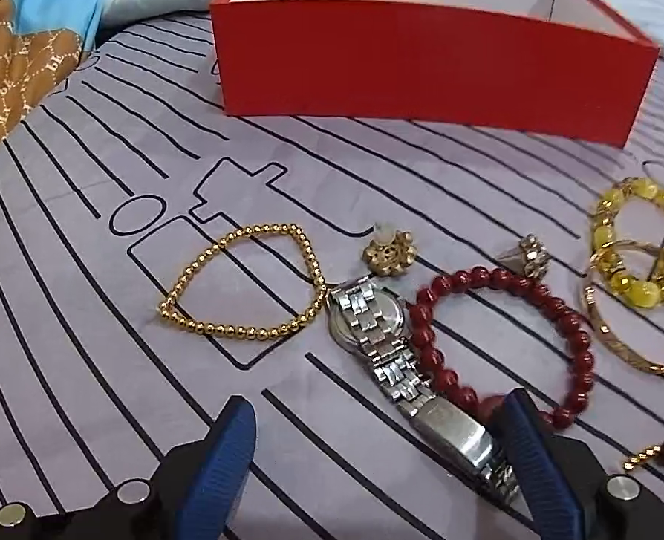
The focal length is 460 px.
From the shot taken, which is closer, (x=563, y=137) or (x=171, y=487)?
(x=171, y=487)

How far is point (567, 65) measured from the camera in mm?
185

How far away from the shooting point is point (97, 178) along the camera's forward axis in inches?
8.00

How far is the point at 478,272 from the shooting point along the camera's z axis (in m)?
0.15

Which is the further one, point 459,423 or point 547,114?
point 547,114

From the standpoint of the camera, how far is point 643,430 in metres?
0.12

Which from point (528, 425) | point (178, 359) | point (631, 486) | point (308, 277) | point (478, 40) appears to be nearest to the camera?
point (631, 486)

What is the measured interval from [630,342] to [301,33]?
7.54 inches

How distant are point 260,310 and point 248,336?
12mm

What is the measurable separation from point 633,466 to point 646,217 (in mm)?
124

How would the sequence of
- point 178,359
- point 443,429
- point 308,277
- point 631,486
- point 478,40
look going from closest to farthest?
point 631,486 → point 443,429 → point 178,359 → point 308,277 → point 478,40

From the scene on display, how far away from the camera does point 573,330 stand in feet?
0.45

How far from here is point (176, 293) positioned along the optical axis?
0.15 metres

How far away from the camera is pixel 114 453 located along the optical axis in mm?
119

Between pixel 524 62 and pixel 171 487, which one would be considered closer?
pixel 171 487

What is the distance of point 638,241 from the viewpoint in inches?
6.50

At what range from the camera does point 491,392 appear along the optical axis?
0.424 feet

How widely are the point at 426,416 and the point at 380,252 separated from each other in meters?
0.06

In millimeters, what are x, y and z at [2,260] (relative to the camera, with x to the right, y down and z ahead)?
(-151, -5, 169)

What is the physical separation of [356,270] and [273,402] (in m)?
0.06

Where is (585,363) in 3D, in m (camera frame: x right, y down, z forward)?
(0.081, 0.030, 0.128)

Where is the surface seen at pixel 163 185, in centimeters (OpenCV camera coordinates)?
(-7.7, -3.9, 19.7)

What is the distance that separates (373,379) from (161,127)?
0.595 feet
